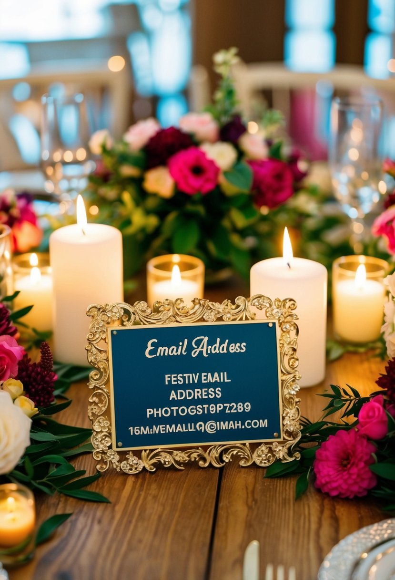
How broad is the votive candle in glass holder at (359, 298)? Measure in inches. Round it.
2 in wide.
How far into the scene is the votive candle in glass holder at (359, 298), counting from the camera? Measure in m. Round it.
It's roughly 1.20 m from the lens.
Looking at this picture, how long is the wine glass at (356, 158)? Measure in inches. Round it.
I'd guess 8 in.
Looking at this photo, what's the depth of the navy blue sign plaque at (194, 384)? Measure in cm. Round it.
100 cm.
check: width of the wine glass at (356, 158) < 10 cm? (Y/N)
Y
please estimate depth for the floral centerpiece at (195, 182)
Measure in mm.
Looks like 1288 mm.
